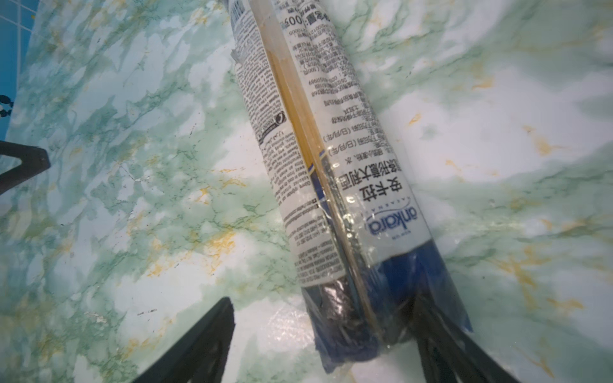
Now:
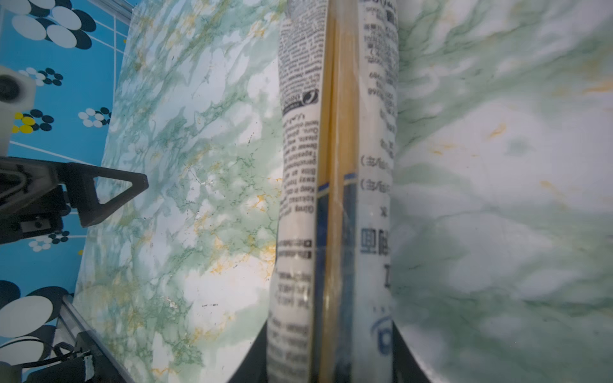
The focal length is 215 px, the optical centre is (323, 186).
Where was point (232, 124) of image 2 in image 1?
[171, 115]
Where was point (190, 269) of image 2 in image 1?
[123, 276]
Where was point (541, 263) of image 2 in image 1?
[447, 227]
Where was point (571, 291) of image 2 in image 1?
[467, 247]
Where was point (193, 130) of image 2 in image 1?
[126, 121]
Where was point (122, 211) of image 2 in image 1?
[30, 220]
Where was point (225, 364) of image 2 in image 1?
hidden
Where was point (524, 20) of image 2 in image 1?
[432, 28]
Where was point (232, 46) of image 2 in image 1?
[171, 32]
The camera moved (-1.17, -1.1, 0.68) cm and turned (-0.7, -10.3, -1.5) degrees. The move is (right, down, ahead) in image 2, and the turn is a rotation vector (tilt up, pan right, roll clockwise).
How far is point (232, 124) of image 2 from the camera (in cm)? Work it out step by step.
Match in image 1: (171, 115)
Lens distortion: small
With the camera's turn undone = (171, 115) rotated by (0.7, 10.3, 1.5) degrees = (224, 116)
Shift in x = 224 - 232 = -8 px, too small to triangulate
Depth ~ 24.2 cm
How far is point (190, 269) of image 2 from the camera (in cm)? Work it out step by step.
Match in image 1: (123, 276)
Lens distortion: small
With the camera's turn undone = (123, 276) rotated by (0.7, 10.3, 1.5) degrees = (184, 257)
Shift in y = 257 - 269 = -12 px
Pixels from centre = 257 - 186 = 71 px
Depth = (focal length * move down - pixels from centre * move ahead) / shift = (215 * (-1.1) - 71 * 0.68) / (-12) = (-236.5 - 48.28) / (-12) = -284.78 / (-12) = 23.7 cm
